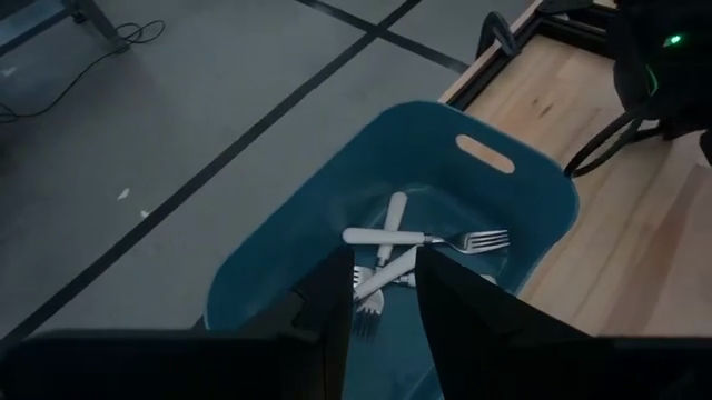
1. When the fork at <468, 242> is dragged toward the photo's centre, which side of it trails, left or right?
right
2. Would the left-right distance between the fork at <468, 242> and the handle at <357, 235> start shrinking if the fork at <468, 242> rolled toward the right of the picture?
no
